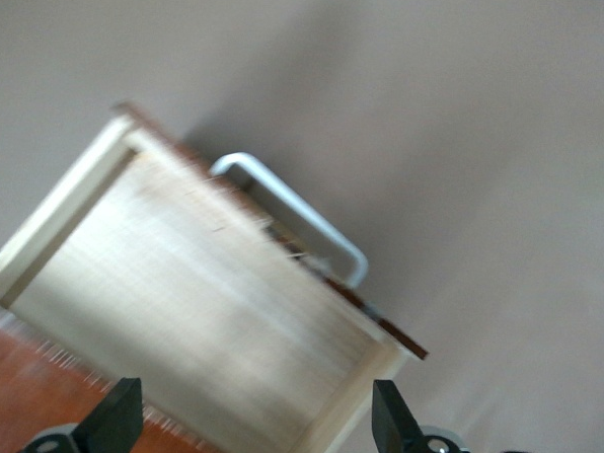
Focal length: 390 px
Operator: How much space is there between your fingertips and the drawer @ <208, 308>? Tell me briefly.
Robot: The distance from the fingertips to the drawer @ <208, 308> is 21.2 centimeters.
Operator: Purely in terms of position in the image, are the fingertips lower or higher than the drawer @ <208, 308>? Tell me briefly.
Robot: The fingertips are lower in the image.
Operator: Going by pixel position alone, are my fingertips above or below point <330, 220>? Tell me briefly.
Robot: In the image, the fingertips are below point <330, 220>.
